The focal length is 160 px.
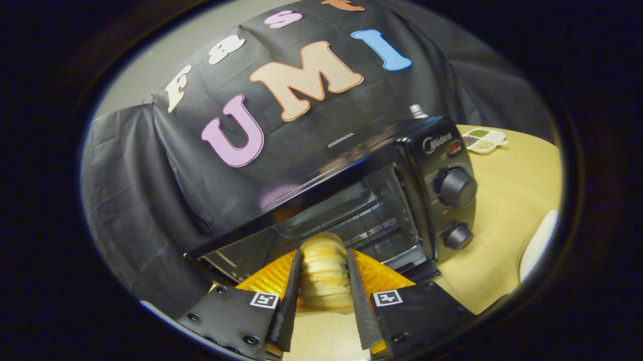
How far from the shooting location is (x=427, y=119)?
0.109 m

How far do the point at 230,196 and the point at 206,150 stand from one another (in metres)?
0.285

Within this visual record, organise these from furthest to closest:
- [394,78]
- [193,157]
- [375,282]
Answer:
[193,157]
[394,78]
[375,282]

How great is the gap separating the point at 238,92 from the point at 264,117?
0.624 ft

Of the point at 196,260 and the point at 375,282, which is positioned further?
the point at 196,260

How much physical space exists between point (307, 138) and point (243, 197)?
43.0cm

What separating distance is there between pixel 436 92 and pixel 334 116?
451 mm

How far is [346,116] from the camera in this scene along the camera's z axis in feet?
1.677

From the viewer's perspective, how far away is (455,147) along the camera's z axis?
9.7cm

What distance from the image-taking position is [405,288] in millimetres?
61

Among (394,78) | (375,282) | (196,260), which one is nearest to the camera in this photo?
(375,282)

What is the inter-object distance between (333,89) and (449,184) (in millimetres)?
529

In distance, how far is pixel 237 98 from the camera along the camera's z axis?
48.8 cm

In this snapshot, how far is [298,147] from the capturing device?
1.876 ft

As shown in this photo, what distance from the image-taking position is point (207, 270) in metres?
0.144

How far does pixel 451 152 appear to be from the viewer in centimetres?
9.8

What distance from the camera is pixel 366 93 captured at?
46.9cm

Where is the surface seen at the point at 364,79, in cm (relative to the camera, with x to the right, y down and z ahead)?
(13.8, -43.0, 44.4)

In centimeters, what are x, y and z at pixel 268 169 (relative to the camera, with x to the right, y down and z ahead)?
(-22.8, -8.2, 62.2)

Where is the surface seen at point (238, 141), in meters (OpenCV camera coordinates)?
(-0.350, -0.214, 0.575)

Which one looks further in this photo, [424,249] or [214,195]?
[214,195]

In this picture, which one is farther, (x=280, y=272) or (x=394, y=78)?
(x=394, y=78)

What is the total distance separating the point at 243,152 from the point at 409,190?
2.104 ft
